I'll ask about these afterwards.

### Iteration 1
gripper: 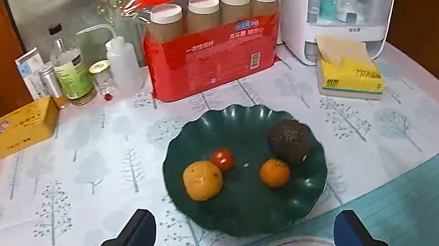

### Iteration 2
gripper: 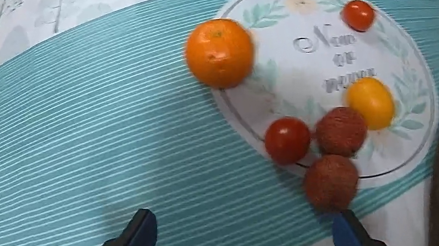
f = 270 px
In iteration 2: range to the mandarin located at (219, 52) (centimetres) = 14.9
